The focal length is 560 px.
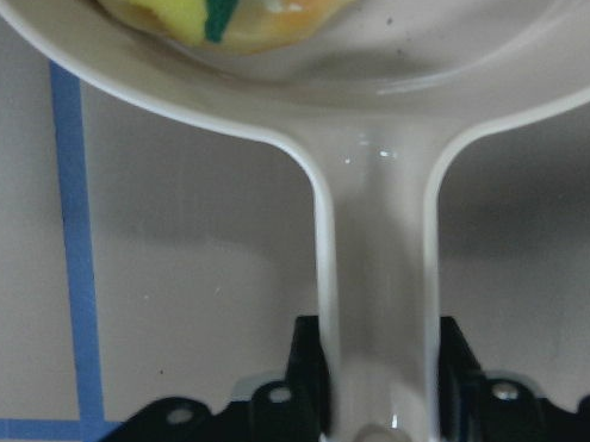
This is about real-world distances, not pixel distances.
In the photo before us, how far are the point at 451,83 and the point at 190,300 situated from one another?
12.6cm

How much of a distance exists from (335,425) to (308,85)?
111 mm

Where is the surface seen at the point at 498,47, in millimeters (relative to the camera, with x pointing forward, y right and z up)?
(185, 70, 60)

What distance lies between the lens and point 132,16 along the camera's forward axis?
16.4 cm

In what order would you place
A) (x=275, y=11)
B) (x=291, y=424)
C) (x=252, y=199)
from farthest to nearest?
1. (x=252, y=199)
2. (x=275, y=11)
3. (x=291, y=424)

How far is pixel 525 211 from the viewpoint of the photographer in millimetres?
206

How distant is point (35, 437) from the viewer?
239mm

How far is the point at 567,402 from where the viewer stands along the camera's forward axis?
9.00 inches

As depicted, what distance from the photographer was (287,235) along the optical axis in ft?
0.695

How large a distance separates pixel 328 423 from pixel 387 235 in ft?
0.161

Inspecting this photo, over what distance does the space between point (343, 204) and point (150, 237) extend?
0.096 metres

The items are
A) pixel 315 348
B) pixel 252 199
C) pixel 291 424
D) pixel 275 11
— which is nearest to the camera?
pixel 291 424

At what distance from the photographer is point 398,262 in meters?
0.143

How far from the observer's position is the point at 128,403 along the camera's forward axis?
23.4 centimetres

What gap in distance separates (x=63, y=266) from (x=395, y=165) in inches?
5.46

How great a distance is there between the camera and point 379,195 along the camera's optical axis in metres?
0.145

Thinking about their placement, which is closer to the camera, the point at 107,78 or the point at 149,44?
the point at 107,78

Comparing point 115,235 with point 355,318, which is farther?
point 115,235

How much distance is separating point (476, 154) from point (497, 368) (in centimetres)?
9.0

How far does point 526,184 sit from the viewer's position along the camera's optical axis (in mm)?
203

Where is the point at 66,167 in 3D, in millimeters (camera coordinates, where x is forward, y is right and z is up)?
(207, -82, 19)

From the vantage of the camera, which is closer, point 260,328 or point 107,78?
point 107,78

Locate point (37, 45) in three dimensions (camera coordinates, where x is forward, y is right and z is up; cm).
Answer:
(13.9, -6.2, 4.2)
